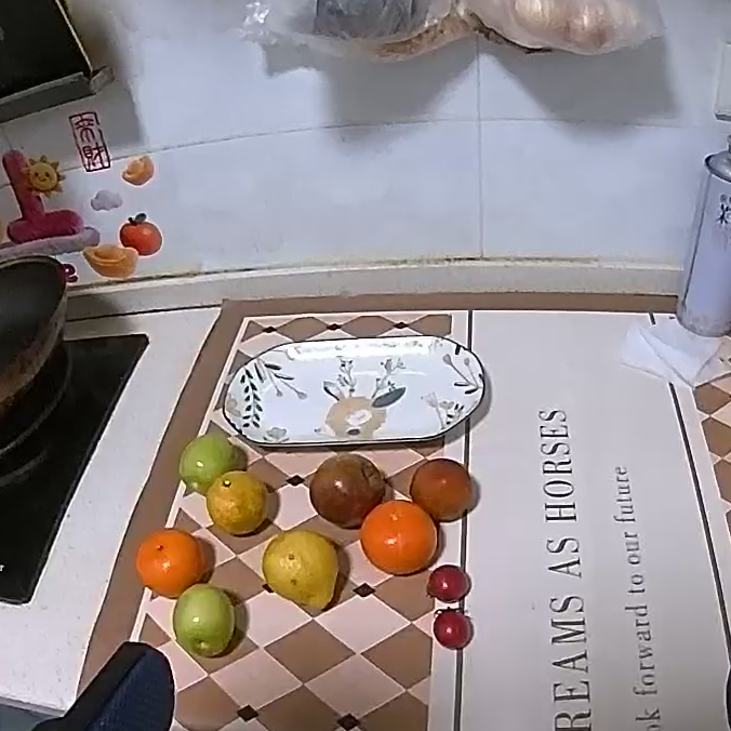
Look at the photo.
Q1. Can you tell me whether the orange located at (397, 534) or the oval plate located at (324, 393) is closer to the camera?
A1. It's the orange.

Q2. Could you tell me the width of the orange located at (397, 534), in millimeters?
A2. That'd be about 66mm.

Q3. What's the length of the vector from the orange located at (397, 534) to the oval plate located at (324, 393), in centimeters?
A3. They're about 23.4cm apart.

